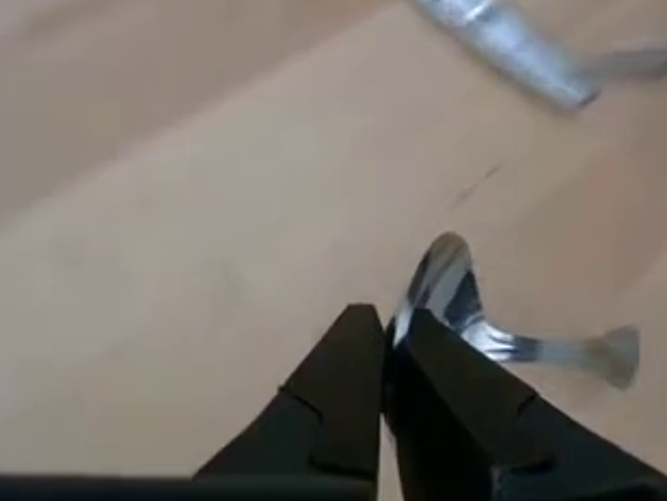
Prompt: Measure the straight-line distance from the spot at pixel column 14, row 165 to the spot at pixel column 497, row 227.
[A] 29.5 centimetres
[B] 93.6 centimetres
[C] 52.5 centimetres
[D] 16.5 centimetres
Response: [D]

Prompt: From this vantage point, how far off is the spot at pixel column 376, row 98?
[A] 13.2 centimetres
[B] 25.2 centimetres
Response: [B]

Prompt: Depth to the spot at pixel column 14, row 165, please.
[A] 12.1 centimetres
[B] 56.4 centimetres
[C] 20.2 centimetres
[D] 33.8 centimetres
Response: [C]

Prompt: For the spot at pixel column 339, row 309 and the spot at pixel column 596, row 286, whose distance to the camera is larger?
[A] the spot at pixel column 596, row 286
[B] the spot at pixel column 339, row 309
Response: [A]

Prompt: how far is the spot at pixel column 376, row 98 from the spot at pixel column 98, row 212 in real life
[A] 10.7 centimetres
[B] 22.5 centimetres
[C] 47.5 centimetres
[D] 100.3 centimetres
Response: [A]

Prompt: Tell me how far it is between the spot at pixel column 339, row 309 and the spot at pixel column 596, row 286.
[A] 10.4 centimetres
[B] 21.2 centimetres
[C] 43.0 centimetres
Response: [A]

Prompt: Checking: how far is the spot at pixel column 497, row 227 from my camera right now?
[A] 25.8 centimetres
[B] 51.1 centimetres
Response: [A]

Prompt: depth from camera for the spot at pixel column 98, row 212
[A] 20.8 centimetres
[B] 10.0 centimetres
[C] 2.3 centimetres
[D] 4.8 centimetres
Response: [A]

